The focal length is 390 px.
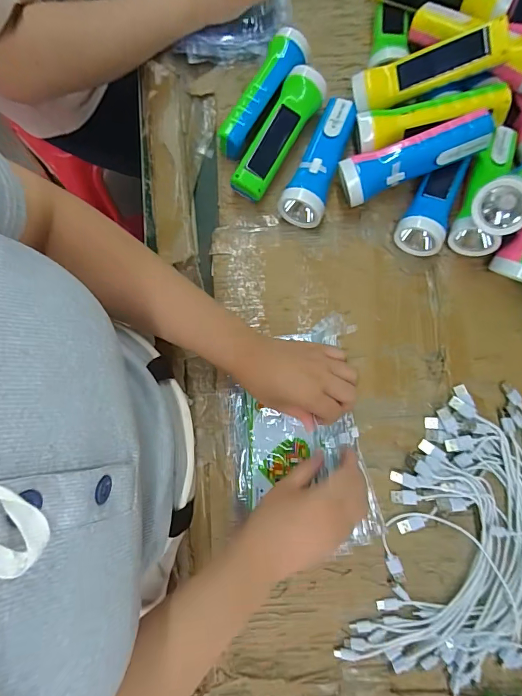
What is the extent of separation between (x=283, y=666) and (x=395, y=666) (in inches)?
4.42

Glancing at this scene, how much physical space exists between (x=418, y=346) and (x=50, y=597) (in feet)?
1.367

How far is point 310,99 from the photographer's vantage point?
1.553ft

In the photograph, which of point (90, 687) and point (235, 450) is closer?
point (90, 687)

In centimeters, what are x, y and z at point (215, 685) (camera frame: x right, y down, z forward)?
(-4.7, 34.4, 40.0)

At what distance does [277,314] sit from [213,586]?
0.936ft

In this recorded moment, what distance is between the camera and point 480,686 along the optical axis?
1.313 feet

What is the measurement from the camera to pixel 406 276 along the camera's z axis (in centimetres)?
47.3

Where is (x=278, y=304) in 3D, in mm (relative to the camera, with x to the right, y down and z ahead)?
(21, -53, 472)

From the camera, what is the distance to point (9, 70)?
1.515 feet

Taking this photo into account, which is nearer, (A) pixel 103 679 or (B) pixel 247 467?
(A) pixel 103 679

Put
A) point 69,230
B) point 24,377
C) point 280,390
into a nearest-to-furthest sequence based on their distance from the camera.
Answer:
point 24,377
point 69,230
point 280,390

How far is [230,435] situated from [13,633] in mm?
307

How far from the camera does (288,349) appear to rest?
0.388 metres

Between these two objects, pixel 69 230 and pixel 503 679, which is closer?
pixel 69 230

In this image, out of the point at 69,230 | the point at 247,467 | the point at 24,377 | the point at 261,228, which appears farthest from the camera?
the point at 261,228

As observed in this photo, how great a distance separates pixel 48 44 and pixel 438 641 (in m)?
0.775

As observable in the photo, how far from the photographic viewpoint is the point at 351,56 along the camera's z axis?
1.774ft

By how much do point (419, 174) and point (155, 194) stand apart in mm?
322

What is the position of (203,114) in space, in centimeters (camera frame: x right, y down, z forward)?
(-7.8, -31.3, 52.5)

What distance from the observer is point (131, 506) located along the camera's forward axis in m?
0.198

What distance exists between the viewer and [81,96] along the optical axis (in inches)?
24.60

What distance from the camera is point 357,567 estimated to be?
0.413 m
